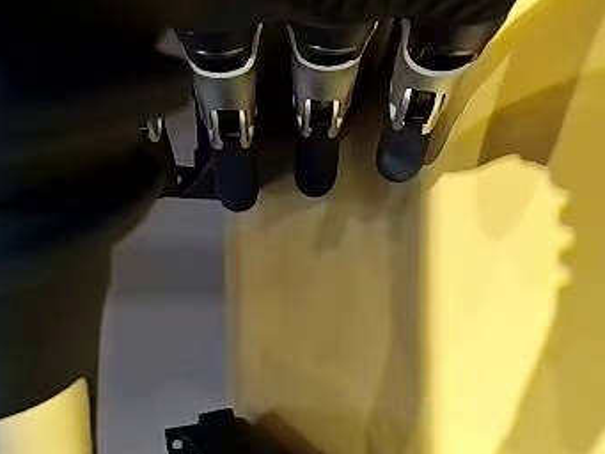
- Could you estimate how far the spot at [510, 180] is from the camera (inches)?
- 5.2 in
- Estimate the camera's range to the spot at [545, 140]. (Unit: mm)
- 123 mm
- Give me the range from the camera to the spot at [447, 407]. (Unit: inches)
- 5.9 in
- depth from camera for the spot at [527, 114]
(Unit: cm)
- 12.7 cm
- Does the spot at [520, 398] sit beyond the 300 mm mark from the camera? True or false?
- false
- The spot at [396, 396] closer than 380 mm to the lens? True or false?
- true
